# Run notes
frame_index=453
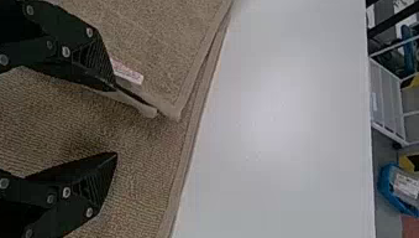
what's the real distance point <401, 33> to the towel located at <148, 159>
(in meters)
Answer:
2.967 metres
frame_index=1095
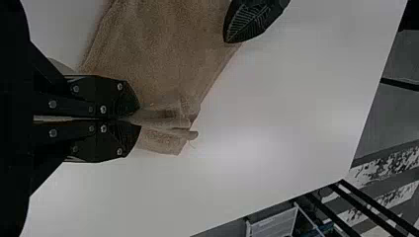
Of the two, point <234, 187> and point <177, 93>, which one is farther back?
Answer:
point <234, 187>
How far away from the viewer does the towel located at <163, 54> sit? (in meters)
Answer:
0.293 metres
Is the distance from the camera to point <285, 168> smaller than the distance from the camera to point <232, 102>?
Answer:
nope
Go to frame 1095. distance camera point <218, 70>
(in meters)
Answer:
0.337 metres
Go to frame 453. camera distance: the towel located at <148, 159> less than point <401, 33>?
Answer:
yep
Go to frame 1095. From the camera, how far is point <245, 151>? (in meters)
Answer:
0.441 metres
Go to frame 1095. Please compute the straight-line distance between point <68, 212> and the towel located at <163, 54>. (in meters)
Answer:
0.291 metres
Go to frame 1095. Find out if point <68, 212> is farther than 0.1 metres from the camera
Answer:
yep
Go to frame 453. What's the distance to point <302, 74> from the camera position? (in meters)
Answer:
0.347 metres
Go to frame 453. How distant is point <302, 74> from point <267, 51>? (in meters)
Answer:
0.058 metres
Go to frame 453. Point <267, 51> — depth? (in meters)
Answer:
0.329 metres
